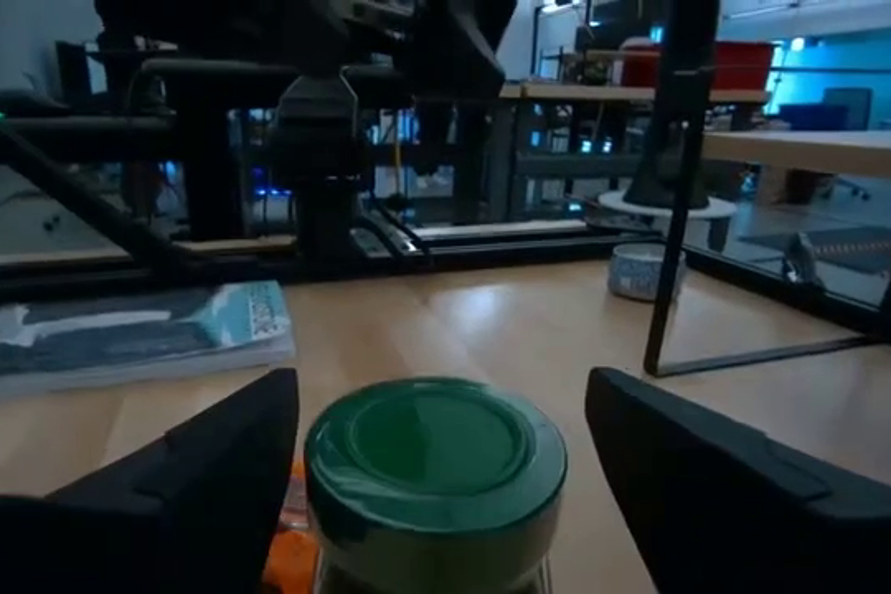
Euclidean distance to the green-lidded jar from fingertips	0.9in.
